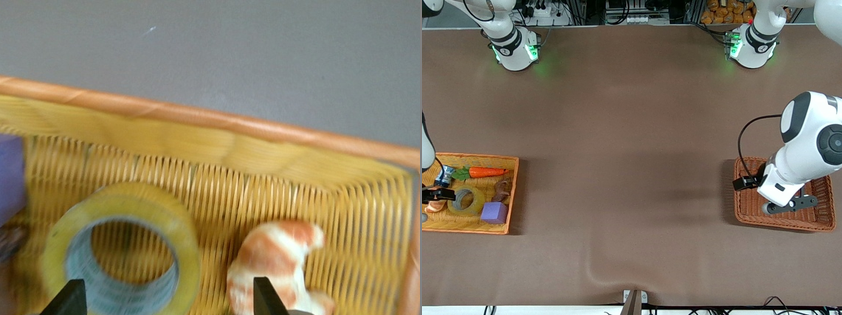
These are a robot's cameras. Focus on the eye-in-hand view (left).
> Lateral offset, tool tip to the tape at [186, 243]? Answer in inches.
right by 0.4 in
> Lateral offset, tool tip to the croissant at [276, 255]? Answer in inches.
right by 2.9 in
> Let me know the depth of the tape at [186, 243]. Answer in inches.
7.7 in
> Give the up/down error between the gripper's forward axis and the tape at [186, 243], measured in the wrist camera view. Answer in inches.
up by 0.4 in
> Tell me whether the jaws would still fall short of the croissant at [276, 255] once pushed 0.9 in along their axis. Write 1 for yes and 0 for no.
1
